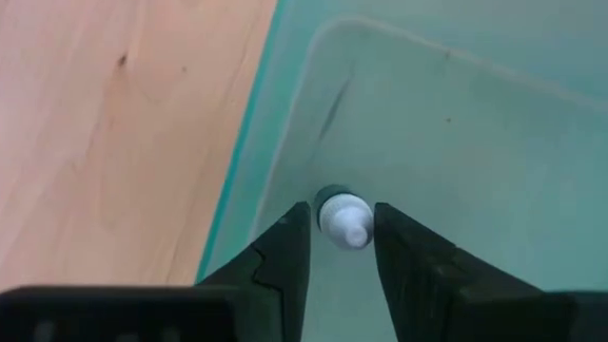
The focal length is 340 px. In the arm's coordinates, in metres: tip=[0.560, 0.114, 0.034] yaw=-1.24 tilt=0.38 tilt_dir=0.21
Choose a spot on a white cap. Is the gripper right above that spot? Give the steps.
White cap: pixel (344, 222)
Going straight down, the gripper lands at: (337, 228)
Error right in the picture ≈ 0.001 m
Error up in the picture ≈ 0.003 m
Picture right, in the arm's axes = (cos(yaw), sin(yaw)) = (cos(-1.24), sin(-1.24)) = (0.325, -0.946)
Picture up, in the arm's axes = (-sin(yaw), cos(yaw)) = (0.946, 0.325)
Move = error right × picture right + error up × picture up = 0.001 × (0.325, -0.946) + 0.003 × (0.946, 0.325) = (0.003, 0.000) m
New position = tip + move = (0.560, 0.114) + (0.003, 0.000) = (0.563, 0.114) m
Distance to move = √(0.003² + 0.000²) = 0.003 m
Lined up (within 0.02 m)? 0.003 < 0.02, so yes
